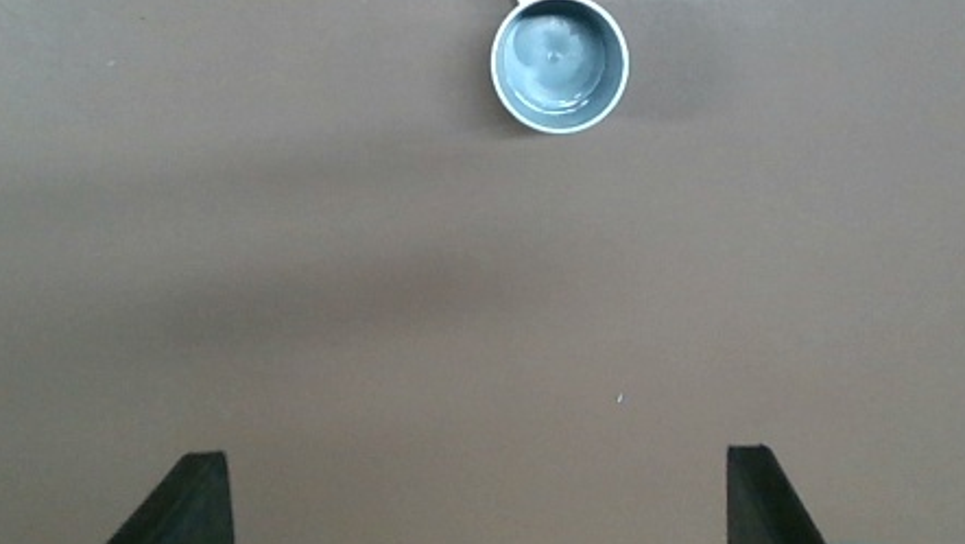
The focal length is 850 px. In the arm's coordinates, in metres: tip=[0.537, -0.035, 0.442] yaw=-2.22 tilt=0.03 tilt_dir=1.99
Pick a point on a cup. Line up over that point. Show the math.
Cup: pixel (560, 62)
Going straight down, the gripper lands at: (524, 151)
Error right in the picture ≈ 0.025 m
Error up in the picture ≈ 0.063 m
Picture right, in the arm's axes = (cos(yaw), sin(yaw)) = (cos(-2.22), sin(-2.22)) = (-0.605, -0.797)
Picture up, in the arm's axes = (-sin(yaw), cos(yaw)) = (0.797, -0.605)
Move = error right × picture right + error up × picture up = 0.025 × (-0.605, -0.797) + 0.063 × (0.797, -0.605) = (0.035, -0.058) m
Target = tip + move = (0.537, -0.035) + (0.035, -0.058) = (0.572, -0.093) m
Length of the move = √(0.035² + (-0.058)²) = 0.068 m
Lined up already (within 0.02 m)? 0.068 ≥ 0.02, so no
